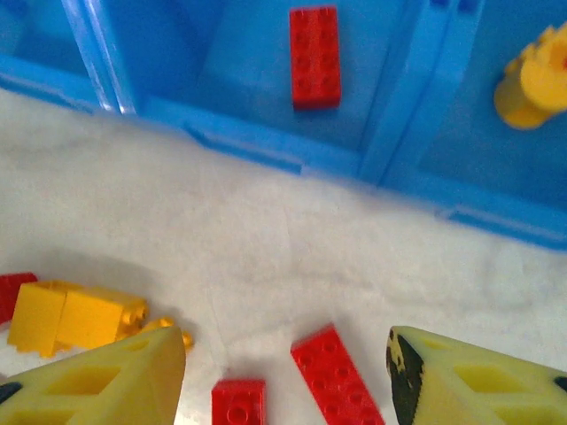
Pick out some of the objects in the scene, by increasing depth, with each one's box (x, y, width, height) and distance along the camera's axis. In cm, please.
1. blue plastic bin: [0, 0, 567, 250]; 14.8 cm
2. yellow toy figure: [493, 23, 74, 107]; 20.3 cm
3. red toy brick: [291, 325, 93, 100]; 21.1 cm
4. red toy brick: [212, 380, 54, 45]; 21.3 cm
5. red toy brick: [290, 6, 51, 104]; 22.9 cm

